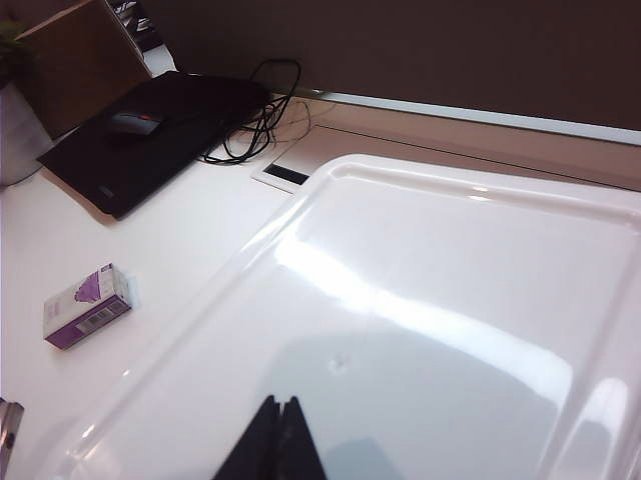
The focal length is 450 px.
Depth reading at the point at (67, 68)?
Roughly 33.9 in.
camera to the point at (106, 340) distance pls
Roughly 16.7 in.
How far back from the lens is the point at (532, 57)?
Roughly 14.0 in.
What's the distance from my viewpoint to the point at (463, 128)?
Roughly 17.8 in.
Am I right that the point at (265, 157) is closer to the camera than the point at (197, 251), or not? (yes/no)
No.
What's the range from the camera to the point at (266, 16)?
Roughly 21.6 in.
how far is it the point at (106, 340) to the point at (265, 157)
Roughly 10.6 in.
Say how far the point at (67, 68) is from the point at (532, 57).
Roughly 33.0 in.
